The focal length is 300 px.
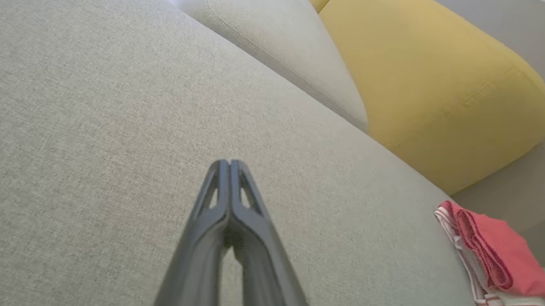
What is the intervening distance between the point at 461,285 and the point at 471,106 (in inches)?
18.96

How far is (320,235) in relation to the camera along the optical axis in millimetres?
286

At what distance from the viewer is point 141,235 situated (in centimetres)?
17.5

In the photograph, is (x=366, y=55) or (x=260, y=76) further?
(x=366, y=55)

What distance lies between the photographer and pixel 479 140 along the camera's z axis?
80.8cm

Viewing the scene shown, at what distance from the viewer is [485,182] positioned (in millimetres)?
914

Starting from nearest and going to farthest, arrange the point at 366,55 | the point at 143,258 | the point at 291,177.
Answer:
1. the point at 143,258
2. the point at 291,177
3. the point at 366,55

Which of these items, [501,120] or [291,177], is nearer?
[291,177]

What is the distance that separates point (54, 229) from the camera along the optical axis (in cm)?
14.5

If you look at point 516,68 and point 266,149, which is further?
point 516,68

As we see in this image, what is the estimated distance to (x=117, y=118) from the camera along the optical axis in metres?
0.207

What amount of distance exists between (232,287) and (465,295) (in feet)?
1.186

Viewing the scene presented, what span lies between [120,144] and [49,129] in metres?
0.044

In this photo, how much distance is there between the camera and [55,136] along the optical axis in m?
0.169

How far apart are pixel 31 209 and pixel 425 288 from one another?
0.383 meters

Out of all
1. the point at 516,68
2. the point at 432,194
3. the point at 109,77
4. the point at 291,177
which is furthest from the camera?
the point at 516,68

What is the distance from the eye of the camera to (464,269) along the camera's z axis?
470 mm

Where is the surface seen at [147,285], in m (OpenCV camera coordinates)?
(-0.070, 0.076, 0.165)

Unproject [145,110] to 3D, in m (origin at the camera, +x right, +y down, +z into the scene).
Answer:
(-0.101, -0.034, 0.229)

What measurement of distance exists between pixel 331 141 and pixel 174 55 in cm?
23.4

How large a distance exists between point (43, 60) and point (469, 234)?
55.5cm

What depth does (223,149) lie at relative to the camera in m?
0.263

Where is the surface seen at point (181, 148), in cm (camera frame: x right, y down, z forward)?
(-7.2, -0.3, 23.2)
